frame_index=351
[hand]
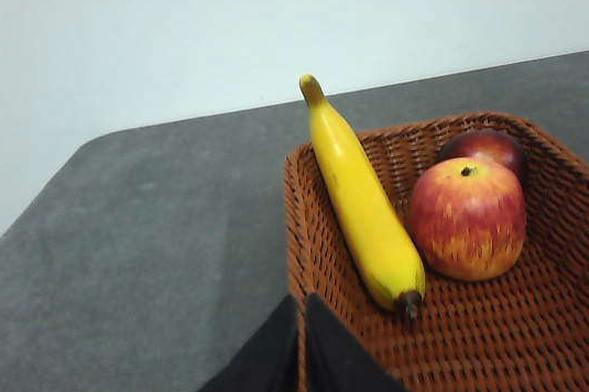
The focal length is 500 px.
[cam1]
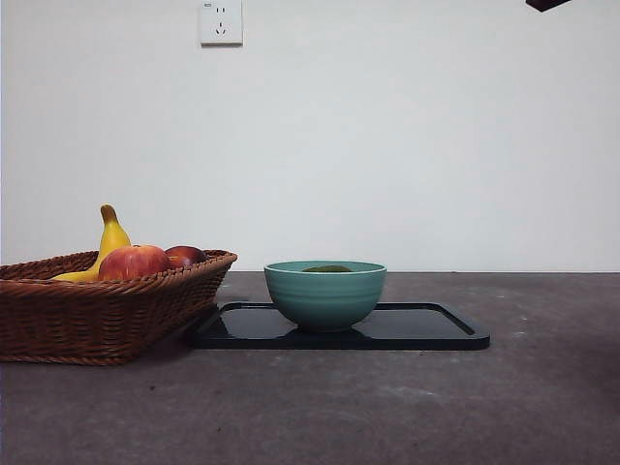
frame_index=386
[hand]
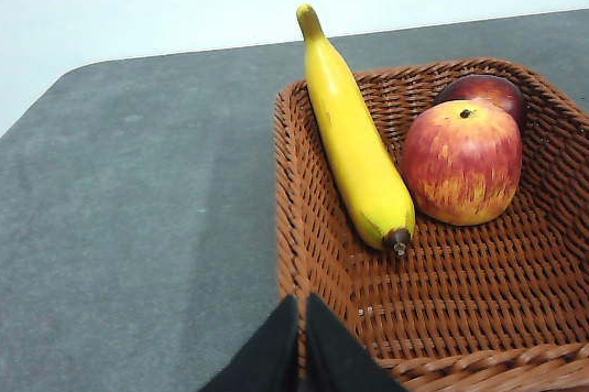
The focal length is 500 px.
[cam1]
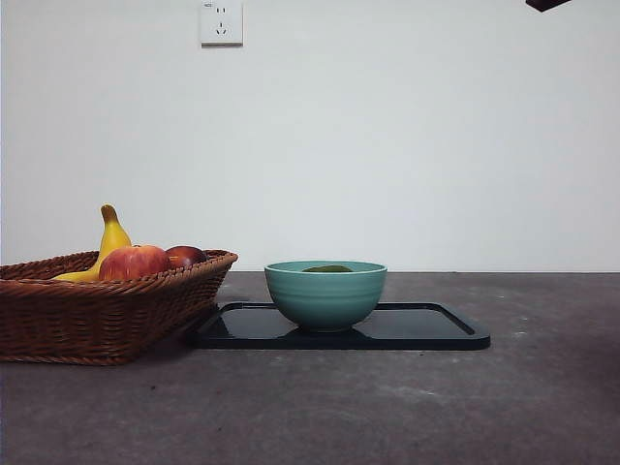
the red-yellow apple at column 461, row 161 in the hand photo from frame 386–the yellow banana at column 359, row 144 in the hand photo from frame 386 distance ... 6.8 cm.
